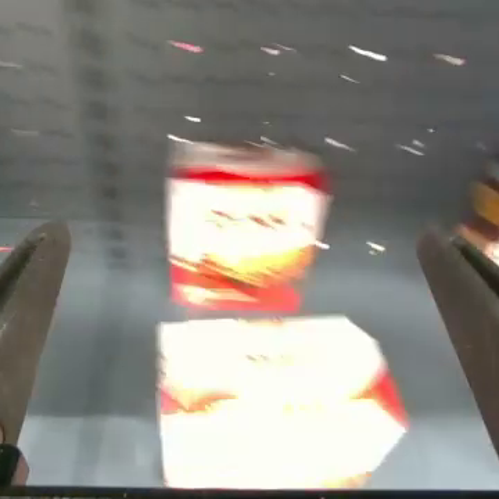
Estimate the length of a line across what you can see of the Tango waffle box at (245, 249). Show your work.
True size ≈ 14.1 cm
Endpoints: (244, 309), (249, 148)
Size in the image = √((249 − 244)² + (309 − 148)²) = 161 px
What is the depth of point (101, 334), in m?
0.41
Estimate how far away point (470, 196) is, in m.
0.40
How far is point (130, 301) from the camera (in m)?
0.43
